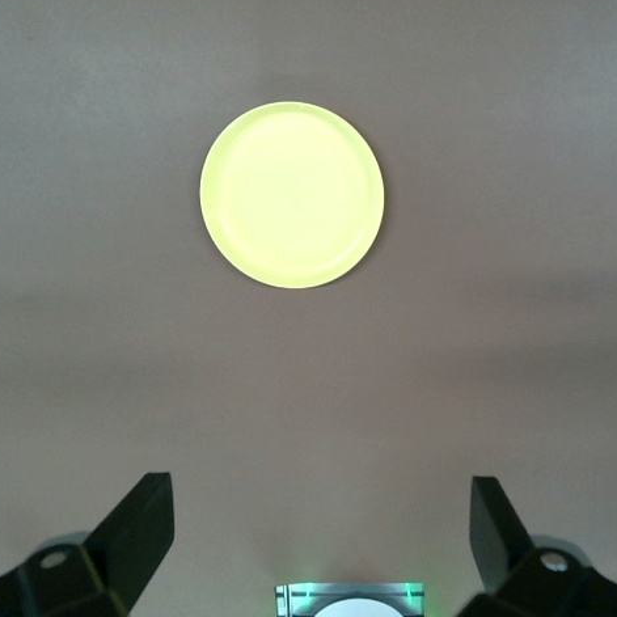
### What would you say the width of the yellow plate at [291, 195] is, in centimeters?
18.7 cm

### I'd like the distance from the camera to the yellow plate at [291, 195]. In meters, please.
0.522 m

